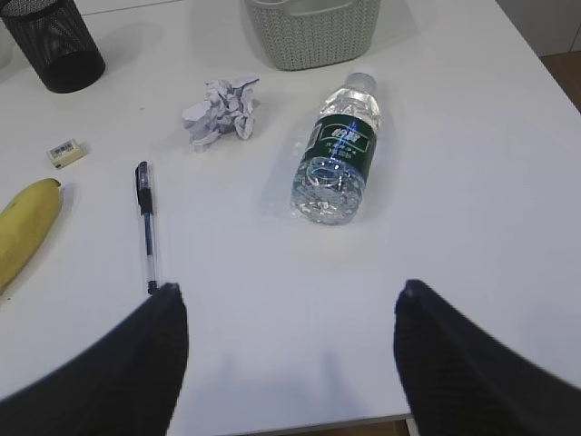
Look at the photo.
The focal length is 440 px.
1. How far does the pen sit to either side of the jaws (millimeters)?
141 mm to the left
2. Does the paper at (x=224, y=113) lie on the left-hand or right-hand side of the gripper?
left
3. From the tips of the fingers, how far forward along the approach axis is the paper at (x=224, y=113) (millimeters)?
346 mm
